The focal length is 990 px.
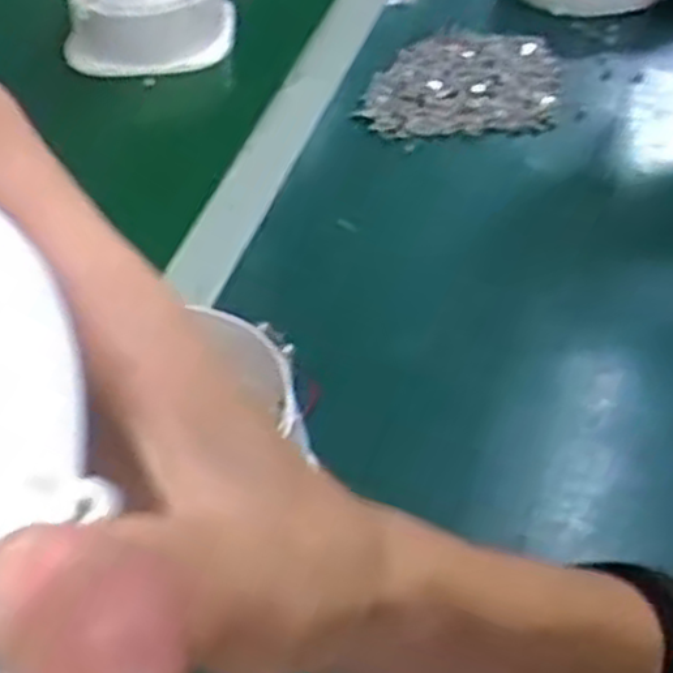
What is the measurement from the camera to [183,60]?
80.8cm

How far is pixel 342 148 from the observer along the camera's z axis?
0.715m

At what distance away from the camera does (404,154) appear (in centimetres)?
70.0

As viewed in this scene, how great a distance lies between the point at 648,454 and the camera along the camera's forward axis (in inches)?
20.31

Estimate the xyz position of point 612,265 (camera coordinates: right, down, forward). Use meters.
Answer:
(0.169, -0.043, 0.643)

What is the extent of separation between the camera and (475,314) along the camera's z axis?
60.3 centimetres

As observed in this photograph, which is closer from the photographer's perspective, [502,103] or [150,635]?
[150,635]

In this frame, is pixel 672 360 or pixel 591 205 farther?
pixel 591 205

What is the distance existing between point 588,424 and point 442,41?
0.374 metres

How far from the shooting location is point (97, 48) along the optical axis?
799mm

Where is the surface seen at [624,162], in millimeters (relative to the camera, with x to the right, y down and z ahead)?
(192, -116, 705)

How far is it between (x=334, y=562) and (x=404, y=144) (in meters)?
0.573

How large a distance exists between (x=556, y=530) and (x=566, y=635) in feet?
0.771

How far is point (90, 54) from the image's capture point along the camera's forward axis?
80.6cm

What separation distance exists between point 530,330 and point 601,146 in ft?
0.611

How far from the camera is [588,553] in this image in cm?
47.6

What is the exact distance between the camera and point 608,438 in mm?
521

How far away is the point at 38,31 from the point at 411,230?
2.408 feet

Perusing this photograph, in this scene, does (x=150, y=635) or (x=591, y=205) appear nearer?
(x=150, y=635)

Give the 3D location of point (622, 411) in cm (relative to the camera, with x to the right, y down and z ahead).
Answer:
(14.8, 4.0, 53.6)

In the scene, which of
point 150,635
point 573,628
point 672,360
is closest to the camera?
point 150,635

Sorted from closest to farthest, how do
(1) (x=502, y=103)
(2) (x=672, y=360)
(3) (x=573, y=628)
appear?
(3) (x=573, y=628), (2) (x=672, y=360), (1) (x=502, y=103)

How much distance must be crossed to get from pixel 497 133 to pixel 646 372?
9.14 inches
